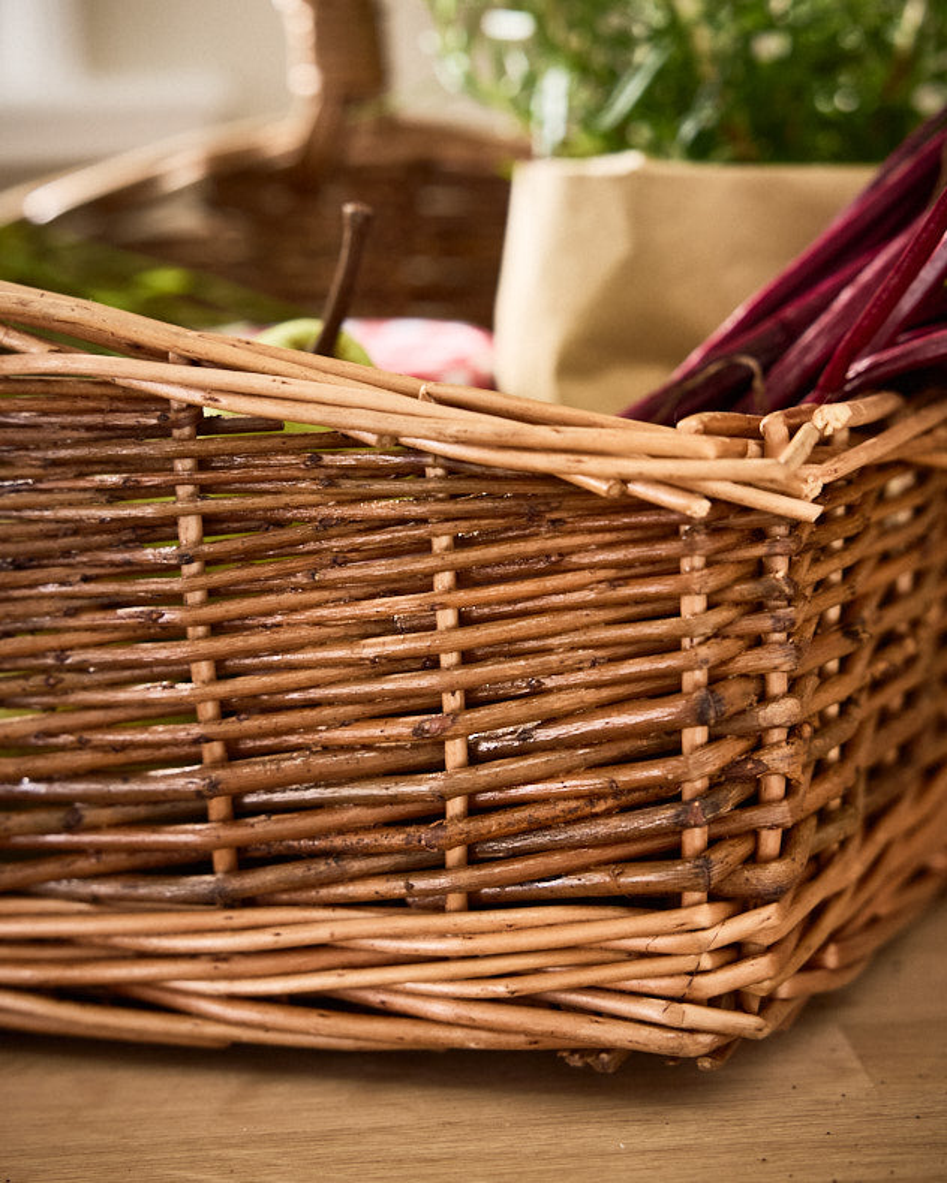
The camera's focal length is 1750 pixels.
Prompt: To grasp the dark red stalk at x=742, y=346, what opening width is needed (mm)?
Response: 10 millimetres

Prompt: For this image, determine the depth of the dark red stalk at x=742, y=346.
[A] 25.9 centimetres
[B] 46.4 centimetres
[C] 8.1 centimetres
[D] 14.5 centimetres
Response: [B] 46.4 centimetres

